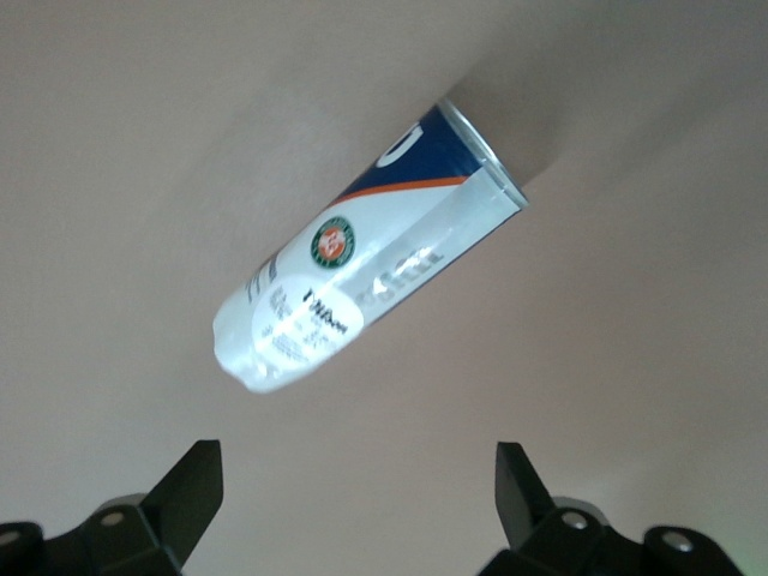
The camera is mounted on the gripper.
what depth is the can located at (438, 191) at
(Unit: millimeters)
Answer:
237 mm.
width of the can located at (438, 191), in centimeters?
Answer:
6.8 cm.
